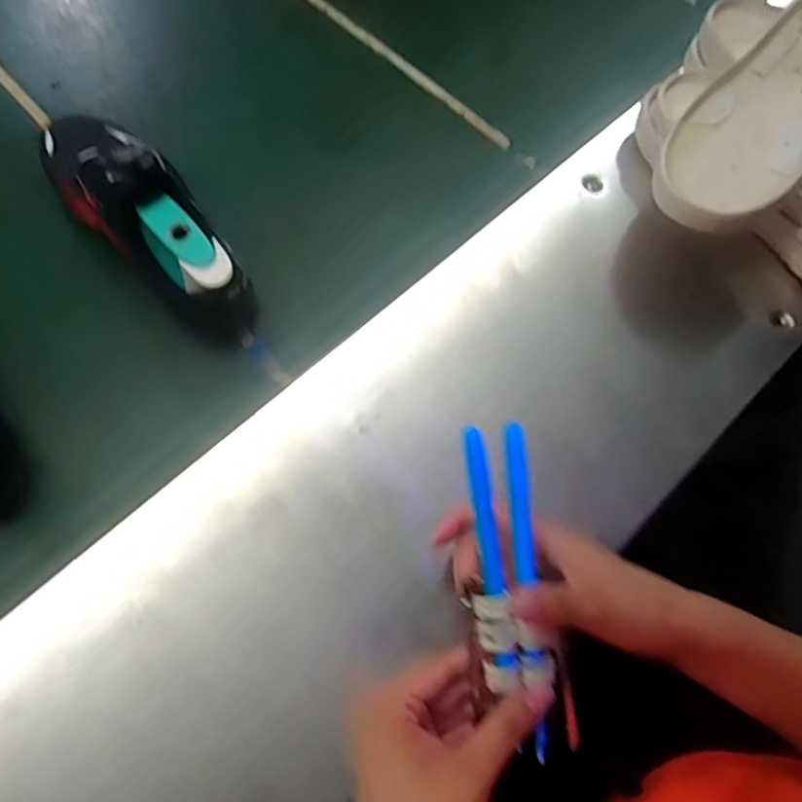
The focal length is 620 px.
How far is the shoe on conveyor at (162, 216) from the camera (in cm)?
49.5
